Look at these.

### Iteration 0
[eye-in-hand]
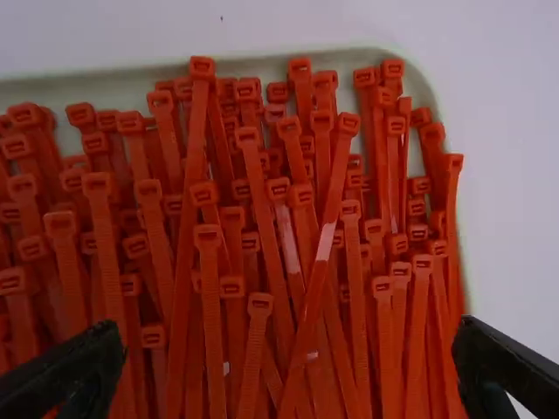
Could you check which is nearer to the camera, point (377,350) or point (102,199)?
That would be point (102,199).

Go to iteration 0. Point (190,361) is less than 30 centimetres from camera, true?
yes

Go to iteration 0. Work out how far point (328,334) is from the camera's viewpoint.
About 13.7 centimetres from the camera.


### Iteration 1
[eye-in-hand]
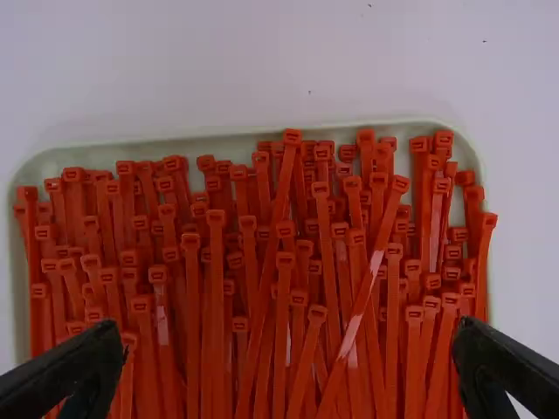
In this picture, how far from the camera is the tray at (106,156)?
Its depth is about 19.2 centimetres.


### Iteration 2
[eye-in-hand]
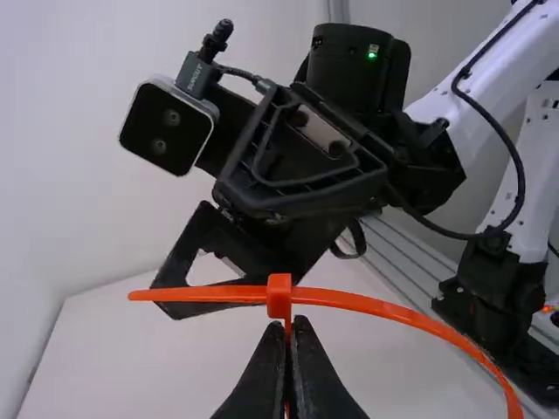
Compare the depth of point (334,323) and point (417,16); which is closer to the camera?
Pretty sure it's point (334,323).

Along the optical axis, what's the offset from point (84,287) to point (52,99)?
Close to -17.6 centimetres.


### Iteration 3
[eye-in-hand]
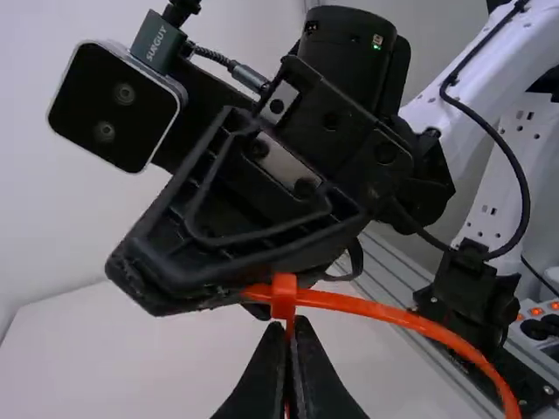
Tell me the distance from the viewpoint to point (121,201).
Depth: 77.2 centimetres.

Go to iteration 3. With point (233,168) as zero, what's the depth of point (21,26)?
47.1 centimetres.

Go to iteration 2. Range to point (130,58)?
About 69.0 centimetres from the camera.

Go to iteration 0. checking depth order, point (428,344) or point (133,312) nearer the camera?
Point (133,312) is nearer the lens.

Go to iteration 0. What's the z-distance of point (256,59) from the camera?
14.2 centimetres.

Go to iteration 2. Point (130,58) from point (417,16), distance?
Roughly 68.2 centimetres in a straight line.

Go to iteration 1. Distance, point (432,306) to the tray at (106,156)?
Best guess: 19.7 centimetres.

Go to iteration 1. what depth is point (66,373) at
Roughly 7.1 centimetres from the viewpoint.

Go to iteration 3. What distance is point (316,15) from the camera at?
Looks like 18.4 centimetres.

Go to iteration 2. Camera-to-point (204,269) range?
Close to 84.6 centimetres.

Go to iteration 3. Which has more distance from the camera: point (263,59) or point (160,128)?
Point (263,59) lies farther out.

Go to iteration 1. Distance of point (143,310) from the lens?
Around 17.0 centimetres.

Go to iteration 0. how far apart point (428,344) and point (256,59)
Roughly 14.4 centimetres in a straight line.

